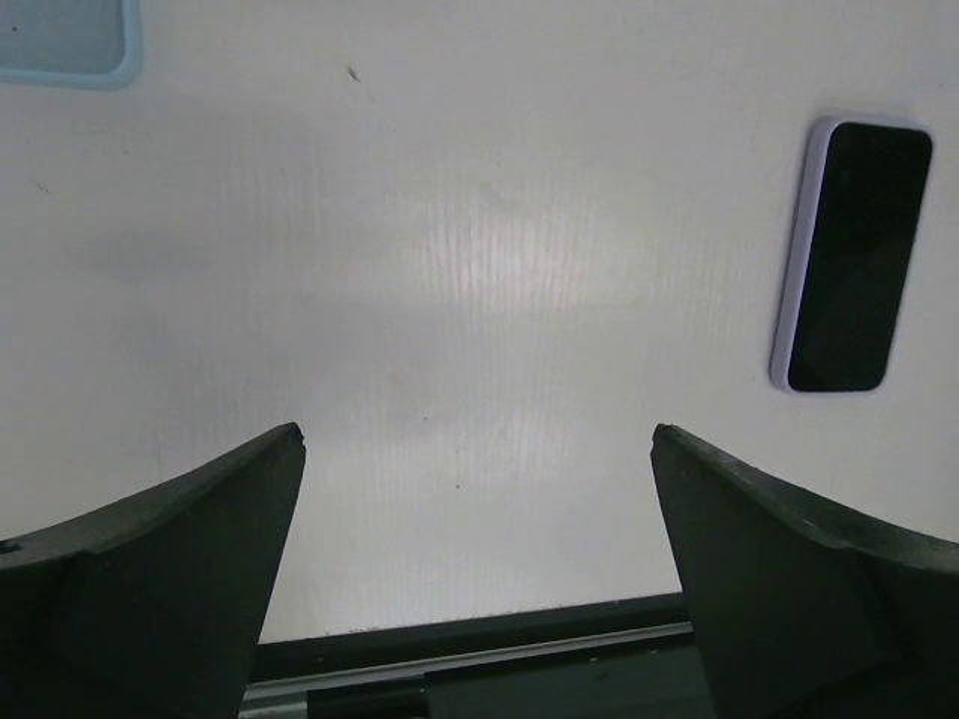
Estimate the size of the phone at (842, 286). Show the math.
Physical span ≈ 14.5 cm
Edge pixels: (822, 390), (876, 119)
Apparent span = √((876 − 822)² + (390 − 119)²) = 276 px
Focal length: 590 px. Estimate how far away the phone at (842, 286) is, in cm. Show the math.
Distance from the camera = focal length × physical span ÷ apparent span = 590 × 14.5 ÷ 276 = 31.0 cm
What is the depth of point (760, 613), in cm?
9.3
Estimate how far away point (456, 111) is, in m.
0.26
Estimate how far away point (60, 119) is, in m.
0.22
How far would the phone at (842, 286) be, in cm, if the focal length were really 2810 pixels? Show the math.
Distance from the camera = focal length × physical span ÷ apparent span = 2810 × 14.5 ÷ 276 = 147.6 cm
